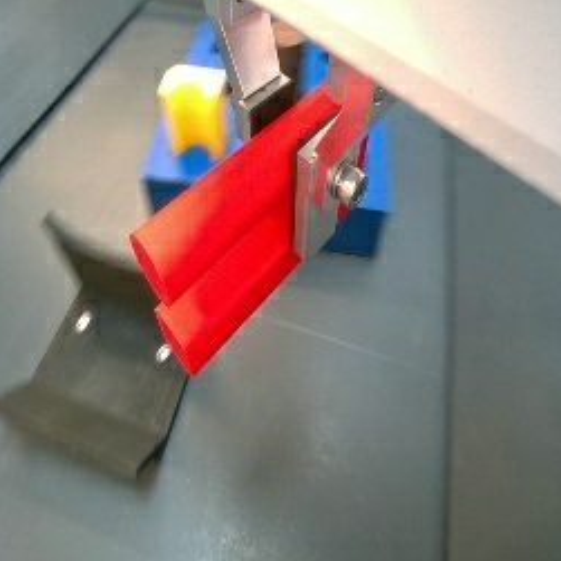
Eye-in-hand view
Can you tell me whether the point at (224, 206) or the point at (74, 504) is closer to the camera?
The point at (224, 206).
What distance separates the point at (340, 539) from the camera?
9.4 inches.
Going by depth from the camera, is the point at (202, 479) the nearer one relative to the point at (182, 229)?
No.
